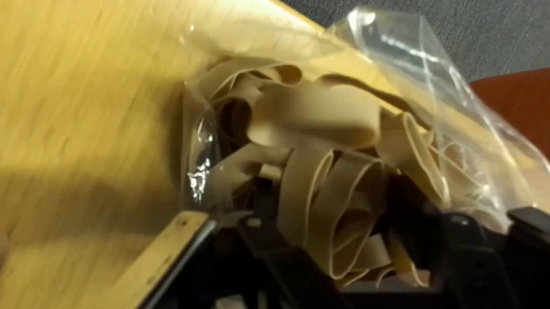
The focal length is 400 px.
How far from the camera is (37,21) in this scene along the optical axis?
146 mm

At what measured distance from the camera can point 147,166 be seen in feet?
0.60

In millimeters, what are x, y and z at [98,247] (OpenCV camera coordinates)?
(-82, 44, 184)

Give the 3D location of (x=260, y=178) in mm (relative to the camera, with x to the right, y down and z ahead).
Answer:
(-6, 10, 159)

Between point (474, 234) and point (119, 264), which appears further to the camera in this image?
point (119, 264)

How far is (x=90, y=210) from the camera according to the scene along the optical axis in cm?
17.7

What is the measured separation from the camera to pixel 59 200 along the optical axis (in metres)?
0.17

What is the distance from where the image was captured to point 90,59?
0.16m

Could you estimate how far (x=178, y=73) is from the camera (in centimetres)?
17.5

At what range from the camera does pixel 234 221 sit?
0.13m

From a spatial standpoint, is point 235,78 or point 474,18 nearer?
point 235,78

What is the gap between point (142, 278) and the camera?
0.314 feet

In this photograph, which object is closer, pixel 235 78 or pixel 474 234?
pixel 474 234

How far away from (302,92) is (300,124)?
0.01 m

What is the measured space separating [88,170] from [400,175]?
0.13 metres

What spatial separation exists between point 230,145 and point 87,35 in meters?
0.07

